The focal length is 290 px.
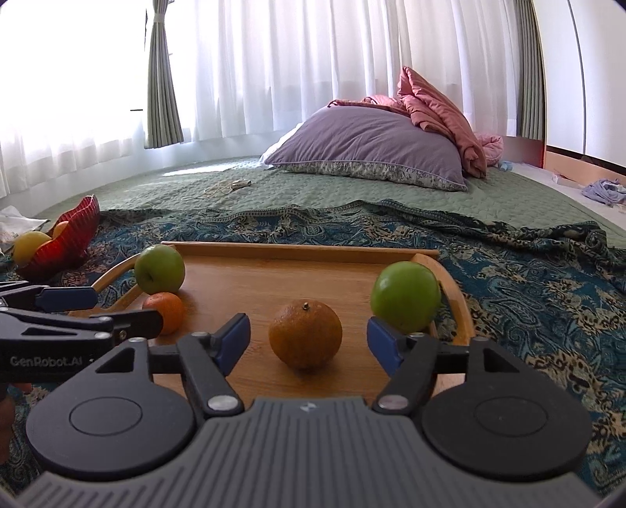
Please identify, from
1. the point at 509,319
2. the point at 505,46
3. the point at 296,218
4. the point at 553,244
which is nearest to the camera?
the point at 509,319

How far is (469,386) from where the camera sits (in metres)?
0.057

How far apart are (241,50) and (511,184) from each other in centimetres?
150.6

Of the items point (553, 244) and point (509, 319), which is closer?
point (509, 319)

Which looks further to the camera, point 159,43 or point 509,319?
point 159,43

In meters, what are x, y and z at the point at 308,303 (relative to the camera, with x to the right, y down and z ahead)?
(-0.001, 0.037, 0.197)

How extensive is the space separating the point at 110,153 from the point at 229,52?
34.74 inches

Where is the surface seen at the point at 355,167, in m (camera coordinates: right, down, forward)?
(0.136, -0.248, 0.856)

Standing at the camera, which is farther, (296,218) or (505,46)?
(505,46)

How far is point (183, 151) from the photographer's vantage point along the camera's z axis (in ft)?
5.545

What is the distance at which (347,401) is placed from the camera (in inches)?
2.26

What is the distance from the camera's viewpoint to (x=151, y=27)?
116.2cm

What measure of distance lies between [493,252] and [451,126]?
661 mm

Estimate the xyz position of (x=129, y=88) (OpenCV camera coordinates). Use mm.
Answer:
(-1077, -958, 1297)

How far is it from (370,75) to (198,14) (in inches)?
44.29

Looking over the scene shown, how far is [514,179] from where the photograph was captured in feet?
2.814

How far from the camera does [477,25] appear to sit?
1.053 metres

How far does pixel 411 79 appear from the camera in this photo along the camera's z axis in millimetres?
945

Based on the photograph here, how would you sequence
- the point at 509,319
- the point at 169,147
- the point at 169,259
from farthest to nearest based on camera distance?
the point at 169,147 > the point at 169,259 > the point at 509,319

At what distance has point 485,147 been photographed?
107.9 cm

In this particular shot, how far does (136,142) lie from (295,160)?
1134 mm

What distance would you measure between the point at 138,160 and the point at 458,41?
77.63 inches

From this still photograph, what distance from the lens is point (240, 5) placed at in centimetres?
121.6
